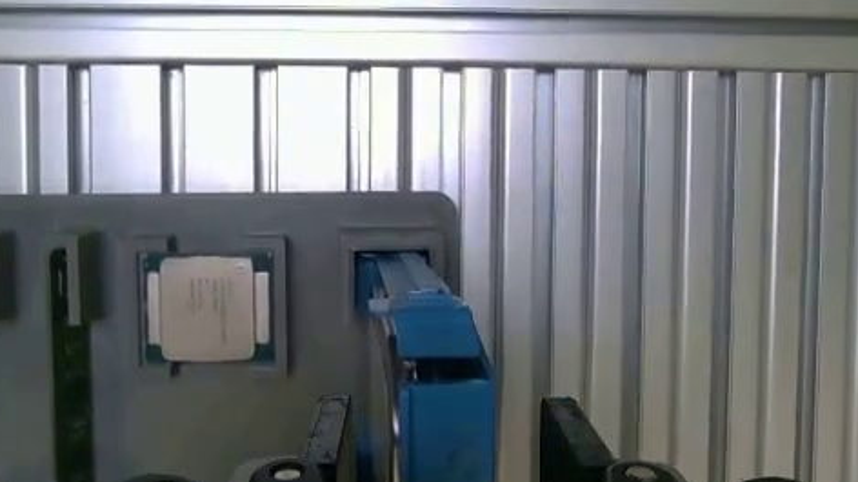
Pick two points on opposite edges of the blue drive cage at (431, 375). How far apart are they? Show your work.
True size: about 2.1 cm
Edges: (393, 384), (489, 363)
Apparent size = sqrt((489 - 393)^2 + (384 - 363)^2) = 98 px
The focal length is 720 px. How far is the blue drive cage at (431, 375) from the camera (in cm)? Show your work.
Depth = focal length * true size / apparent size = 720 * 2.1 / 98 = 15.4 cm
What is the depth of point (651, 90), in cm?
30.8
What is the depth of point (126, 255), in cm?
29.1
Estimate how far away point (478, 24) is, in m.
0.305
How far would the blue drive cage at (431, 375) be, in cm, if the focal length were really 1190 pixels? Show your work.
Depth = focal length * true size / apparent size = 1190 * 2.1 / 98 = 25.5 cm
